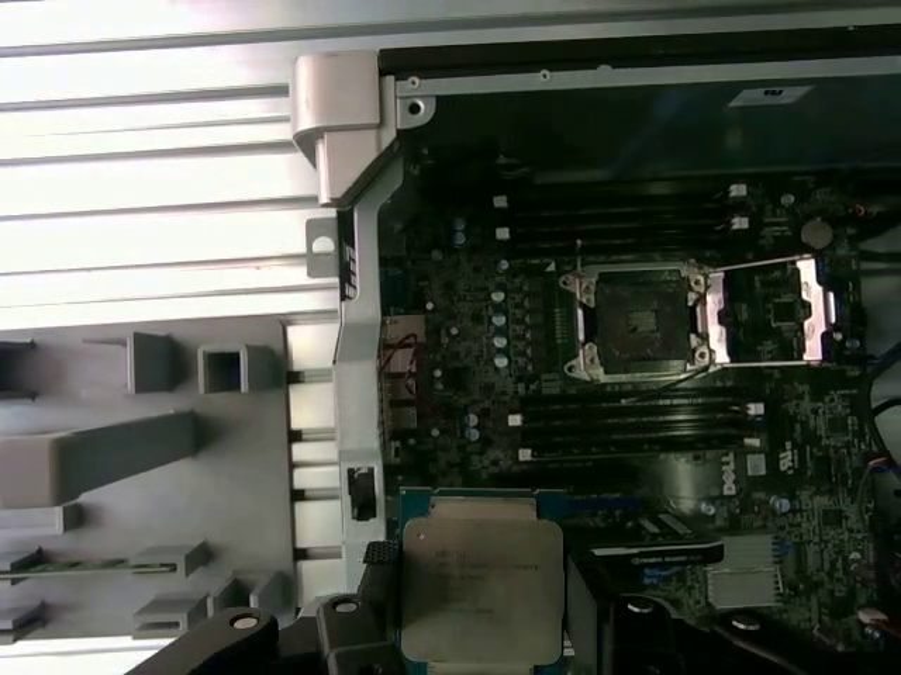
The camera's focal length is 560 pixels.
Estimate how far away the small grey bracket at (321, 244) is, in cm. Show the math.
Physical size ≈ 2.4 cm
Edge pixels: (320, 218), (324, 277)
Apparent size = √((324 − 320)² + (277 − 218)²) = 59 px
Depth = focal length × physical size ÷ apparent size = 560 × 2.4 ÷ 59 = 22.8 cm
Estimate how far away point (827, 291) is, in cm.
30.0
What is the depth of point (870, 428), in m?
0.347
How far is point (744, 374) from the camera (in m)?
0.354
